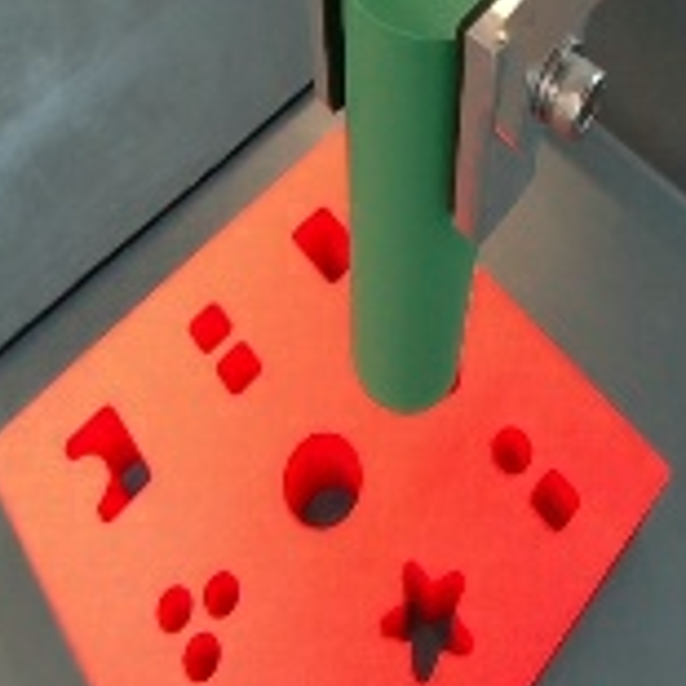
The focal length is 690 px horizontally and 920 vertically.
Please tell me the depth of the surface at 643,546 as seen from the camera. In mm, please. about 345 mm
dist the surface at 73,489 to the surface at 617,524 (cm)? about 24.4 cm
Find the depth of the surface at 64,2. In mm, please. about 415 mm
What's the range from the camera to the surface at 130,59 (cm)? about 43.1 cm
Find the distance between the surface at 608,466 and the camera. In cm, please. about 31.1 cm
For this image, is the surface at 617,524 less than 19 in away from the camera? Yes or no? yes
